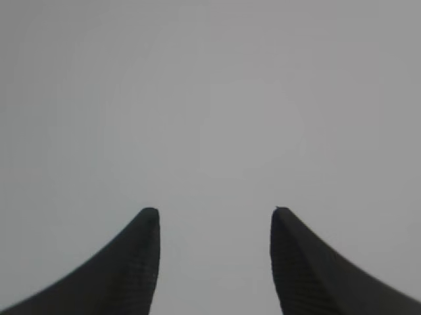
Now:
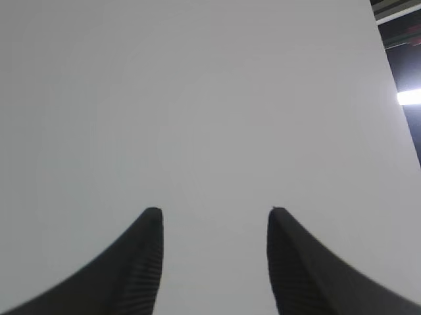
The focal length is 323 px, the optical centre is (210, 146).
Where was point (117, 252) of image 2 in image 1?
on the gripper
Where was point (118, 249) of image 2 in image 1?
on the gripper
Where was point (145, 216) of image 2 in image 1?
on the gripper
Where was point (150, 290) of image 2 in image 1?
on the gripper
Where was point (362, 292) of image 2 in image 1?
on the gripper
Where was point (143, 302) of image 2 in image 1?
on the gripper
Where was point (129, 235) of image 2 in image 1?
on the gripper
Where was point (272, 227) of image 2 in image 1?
on the gripper
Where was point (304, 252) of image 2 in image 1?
on the gripper
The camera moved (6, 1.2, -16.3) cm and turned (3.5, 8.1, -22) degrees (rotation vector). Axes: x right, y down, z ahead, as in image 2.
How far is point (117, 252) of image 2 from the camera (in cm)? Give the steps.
Same point in image 1: it moves with the camera, so can't triangulate
Depth ≈ 8.7 cm
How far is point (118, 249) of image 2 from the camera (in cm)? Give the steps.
Same point in image 1: it moves with the camera, so can't triangulate
Depth ≈ 8.8 cm
